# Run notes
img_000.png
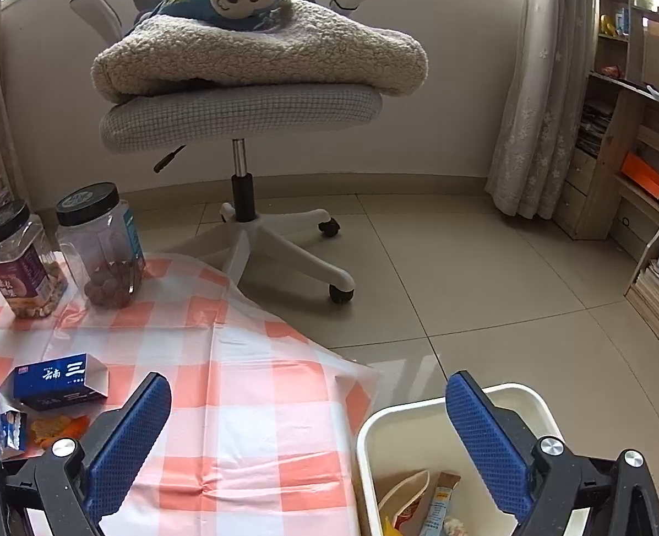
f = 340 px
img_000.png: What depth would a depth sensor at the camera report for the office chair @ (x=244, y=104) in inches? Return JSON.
{"estimate_in": 16.8}
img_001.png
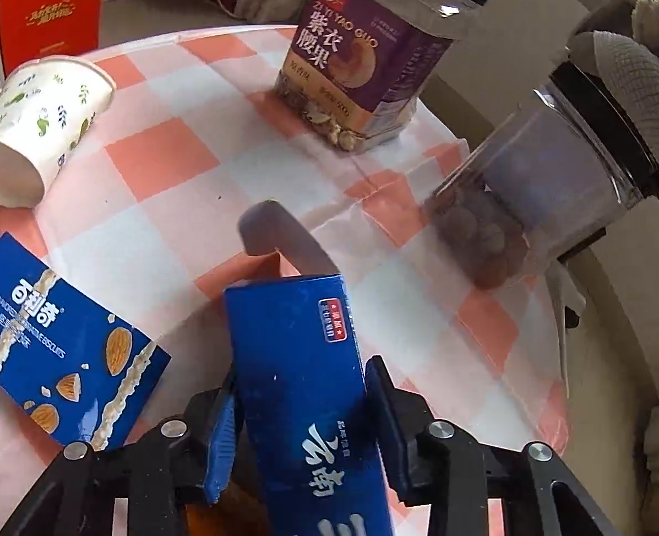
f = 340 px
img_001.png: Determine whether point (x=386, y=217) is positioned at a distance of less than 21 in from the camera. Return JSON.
{"estimate": true}
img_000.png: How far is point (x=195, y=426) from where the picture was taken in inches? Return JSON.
{"estimate_in": 11.4}
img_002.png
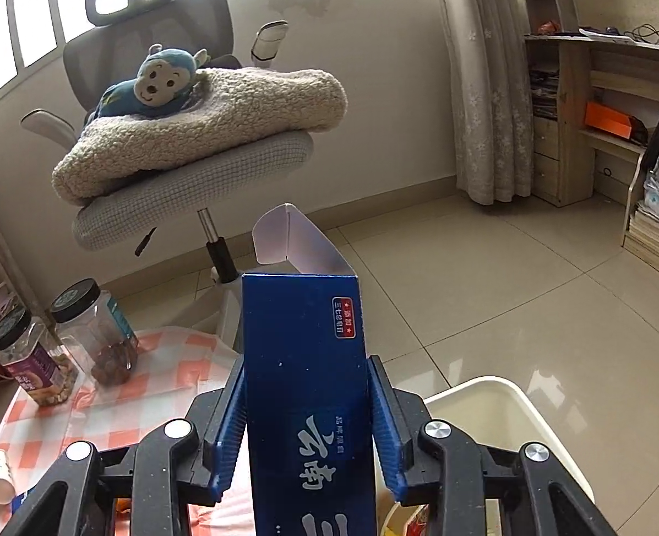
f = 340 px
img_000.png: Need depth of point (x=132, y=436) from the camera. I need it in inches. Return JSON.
{"estimate_in": 2.9}
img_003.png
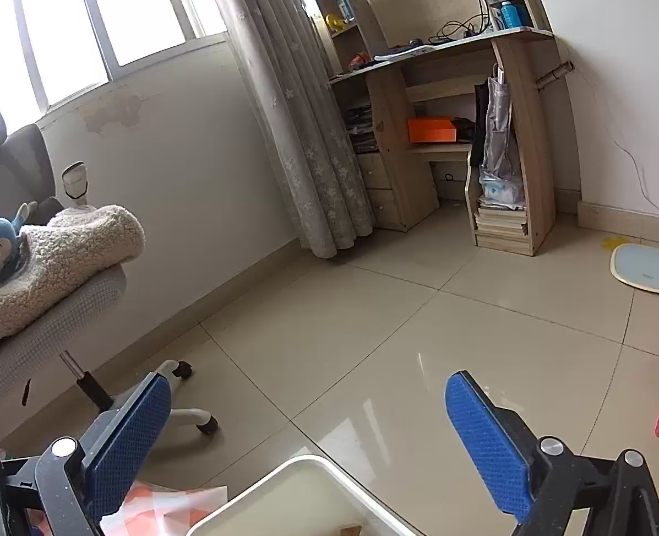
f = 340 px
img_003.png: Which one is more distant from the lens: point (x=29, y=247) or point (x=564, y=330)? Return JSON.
{"estimate": "point (x=564, y=330)"}
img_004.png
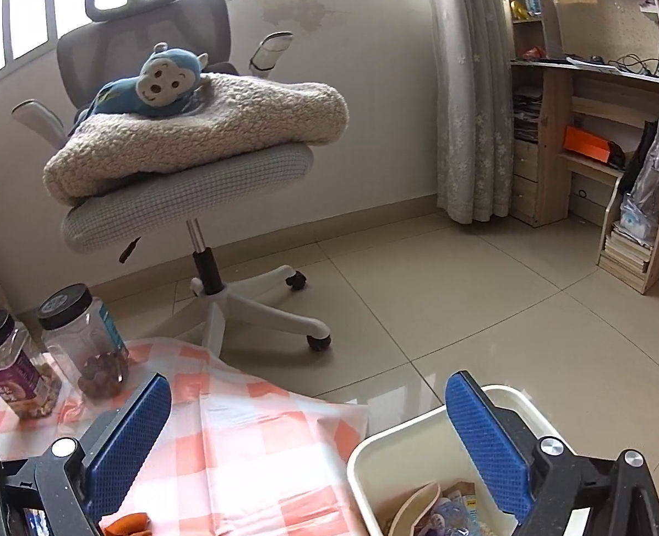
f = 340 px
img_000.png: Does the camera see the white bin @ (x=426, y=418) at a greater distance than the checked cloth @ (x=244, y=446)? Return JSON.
{"estimate": true}
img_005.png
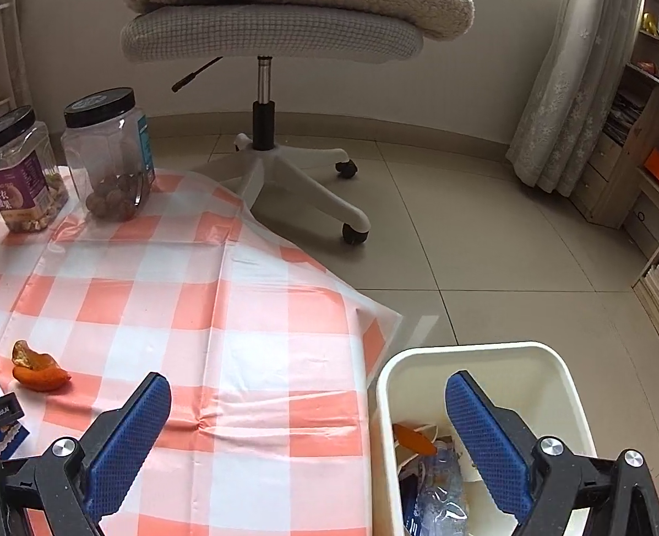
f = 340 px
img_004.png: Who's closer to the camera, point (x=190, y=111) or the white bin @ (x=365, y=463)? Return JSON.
{"estimate": "white bin @ (x=365, y=463)"}
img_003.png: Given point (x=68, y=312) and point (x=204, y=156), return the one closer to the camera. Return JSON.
{"estimate": "point (x=68, y=312)"}
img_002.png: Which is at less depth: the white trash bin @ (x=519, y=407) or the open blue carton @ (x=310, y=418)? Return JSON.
{"estimate": "open blue carton"}
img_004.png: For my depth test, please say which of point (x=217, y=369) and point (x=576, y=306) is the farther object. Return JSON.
{"estimate": "point (x=576, y=306)"}
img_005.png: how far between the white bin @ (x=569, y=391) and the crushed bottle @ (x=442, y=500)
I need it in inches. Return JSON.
{"estimate_in": 8.1}
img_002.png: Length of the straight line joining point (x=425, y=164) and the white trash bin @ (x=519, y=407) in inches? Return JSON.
{"estimate_in": 49.7}
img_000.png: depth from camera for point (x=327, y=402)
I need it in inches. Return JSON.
{"estimate_in": 12.9}
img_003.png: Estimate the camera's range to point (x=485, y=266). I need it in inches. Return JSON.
{"estimate_in": 41.4}
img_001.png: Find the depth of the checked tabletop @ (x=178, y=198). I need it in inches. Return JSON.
{"estimate_in": 7.0}
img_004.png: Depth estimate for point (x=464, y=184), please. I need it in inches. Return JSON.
{"estimate_in": 48.4}
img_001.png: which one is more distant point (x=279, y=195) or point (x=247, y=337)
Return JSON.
{"estimate": "point (x=279, y=195)"}
